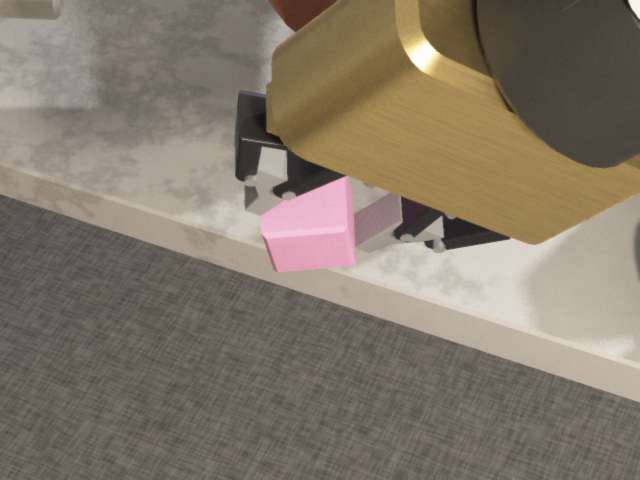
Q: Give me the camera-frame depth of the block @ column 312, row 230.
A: about 497 millimeters
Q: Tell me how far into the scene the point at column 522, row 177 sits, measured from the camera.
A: about 456 millimeters
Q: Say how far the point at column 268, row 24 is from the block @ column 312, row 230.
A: about 540 millimeters
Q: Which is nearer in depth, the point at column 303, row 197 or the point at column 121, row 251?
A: the point at column 303, row 197
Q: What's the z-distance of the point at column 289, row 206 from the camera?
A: about 502 millimeters
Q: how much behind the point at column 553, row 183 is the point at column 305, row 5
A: about 379 millimeters
